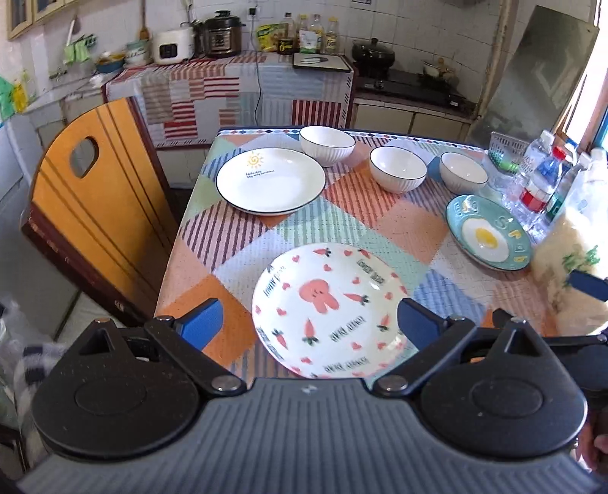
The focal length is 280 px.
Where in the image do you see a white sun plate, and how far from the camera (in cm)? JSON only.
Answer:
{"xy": [271, 181], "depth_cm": 54.0}

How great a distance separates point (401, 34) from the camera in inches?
53.97

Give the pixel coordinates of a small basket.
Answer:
[505,146]

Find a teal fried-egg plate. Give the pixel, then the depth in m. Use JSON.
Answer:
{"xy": [488, 232], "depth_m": 0.480}

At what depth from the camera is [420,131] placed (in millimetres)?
1446

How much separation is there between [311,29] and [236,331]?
1.65 meters

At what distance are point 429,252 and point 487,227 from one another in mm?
169

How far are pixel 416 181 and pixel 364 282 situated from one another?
22.9cm

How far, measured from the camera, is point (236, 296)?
37.2 cm

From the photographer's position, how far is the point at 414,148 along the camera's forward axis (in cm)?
69.6

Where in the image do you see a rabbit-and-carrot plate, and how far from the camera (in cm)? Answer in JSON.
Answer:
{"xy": [329, 310], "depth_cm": 35.9}

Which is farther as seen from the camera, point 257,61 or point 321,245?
point 257,61

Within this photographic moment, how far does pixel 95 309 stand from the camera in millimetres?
1077

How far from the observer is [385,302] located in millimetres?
365

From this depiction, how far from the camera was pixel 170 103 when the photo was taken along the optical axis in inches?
48.96

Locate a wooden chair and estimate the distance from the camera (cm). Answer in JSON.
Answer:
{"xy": [95, 198], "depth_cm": 38.5}

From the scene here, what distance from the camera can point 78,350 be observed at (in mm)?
64

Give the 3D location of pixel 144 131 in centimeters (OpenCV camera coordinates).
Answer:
(-36.1, -22.9, 52.7)

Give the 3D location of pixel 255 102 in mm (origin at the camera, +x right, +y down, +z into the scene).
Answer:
(-260, -660, 1297)

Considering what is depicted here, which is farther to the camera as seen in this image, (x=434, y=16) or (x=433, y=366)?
(x=434, y=16)

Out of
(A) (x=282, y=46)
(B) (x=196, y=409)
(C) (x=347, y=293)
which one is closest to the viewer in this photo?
(B) (x=196, y=409)

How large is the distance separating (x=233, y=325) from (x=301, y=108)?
4.110 feet
